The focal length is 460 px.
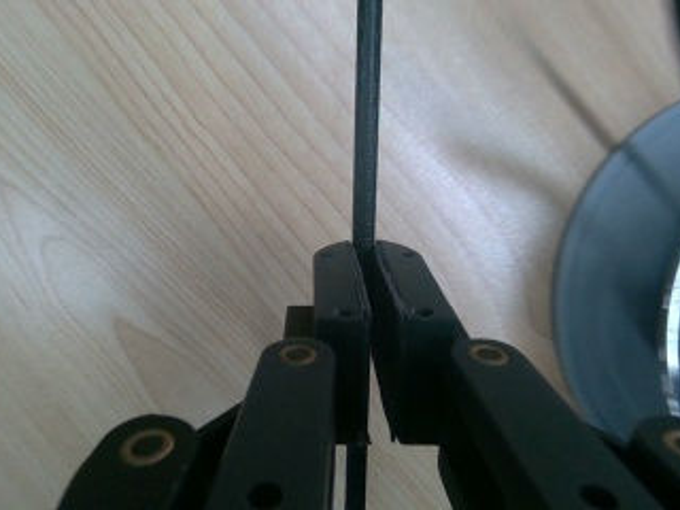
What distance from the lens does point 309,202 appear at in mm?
173

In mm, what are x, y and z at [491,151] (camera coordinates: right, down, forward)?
(56, -38, 171)

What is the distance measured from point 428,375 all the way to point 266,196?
11.4 centimetres

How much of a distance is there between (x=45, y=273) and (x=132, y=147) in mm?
60

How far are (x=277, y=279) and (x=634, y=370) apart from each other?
0.135 m

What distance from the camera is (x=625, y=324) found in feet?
0.561

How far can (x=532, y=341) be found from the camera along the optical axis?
17.5 centimetres

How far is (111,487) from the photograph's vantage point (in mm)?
48

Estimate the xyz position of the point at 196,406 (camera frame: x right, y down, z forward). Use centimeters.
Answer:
(-5.6, 5.9, 17.7)

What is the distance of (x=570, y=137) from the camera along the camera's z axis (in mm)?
171

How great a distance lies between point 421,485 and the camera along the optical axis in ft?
0.586

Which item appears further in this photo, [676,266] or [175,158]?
[175,158]

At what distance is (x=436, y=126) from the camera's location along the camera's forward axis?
17.1 cm

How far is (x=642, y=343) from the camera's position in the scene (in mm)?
171

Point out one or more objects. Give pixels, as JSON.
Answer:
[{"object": "strip", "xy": [362, 128]}]

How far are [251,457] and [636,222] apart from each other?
0.168m

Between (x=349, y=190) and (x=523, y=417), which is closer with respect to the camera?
(x=523, y=417)

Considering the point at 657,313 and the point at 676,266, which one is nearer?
the point at 676,266
